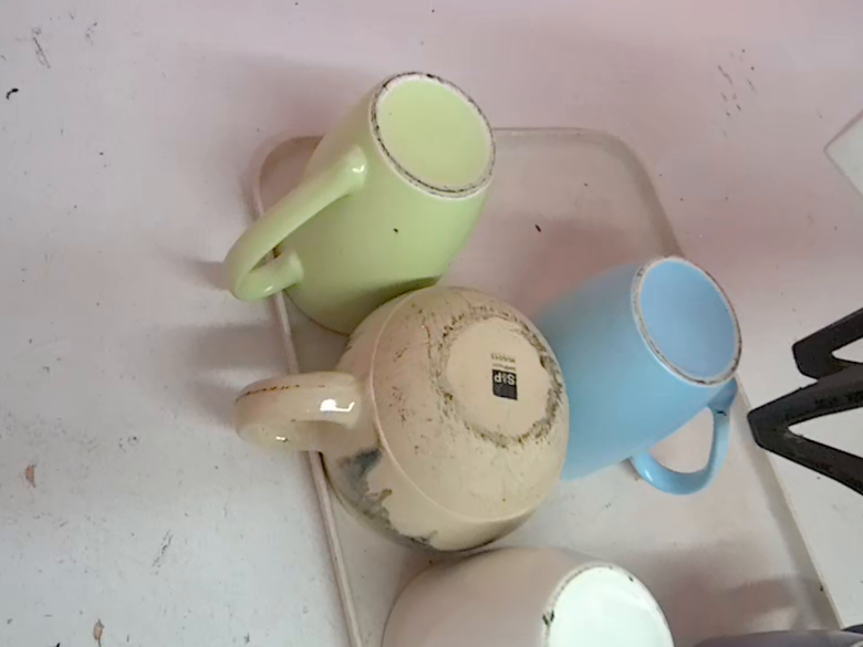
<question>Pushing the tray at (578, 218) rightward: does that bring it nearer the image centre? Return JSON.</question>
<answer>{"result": "no"}</answer>
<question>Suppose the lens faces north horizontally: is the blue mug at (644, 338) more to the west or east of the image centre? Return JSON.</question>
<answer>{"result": "east"}</answer>
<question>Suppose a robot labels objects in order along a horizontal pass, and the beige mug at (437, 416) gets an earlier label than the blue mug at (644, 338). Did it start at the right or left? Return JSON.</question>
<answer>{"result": "left"}</answer>
